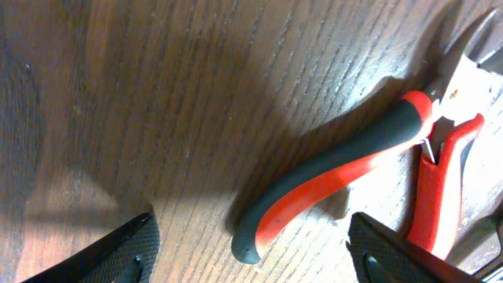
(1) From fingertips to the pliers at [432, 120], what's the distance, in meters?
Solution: approx. 0.071 meters
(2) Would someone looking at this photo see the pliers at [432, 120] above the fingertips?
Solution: yes
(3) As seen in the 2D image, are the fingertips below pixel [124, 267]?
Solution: no
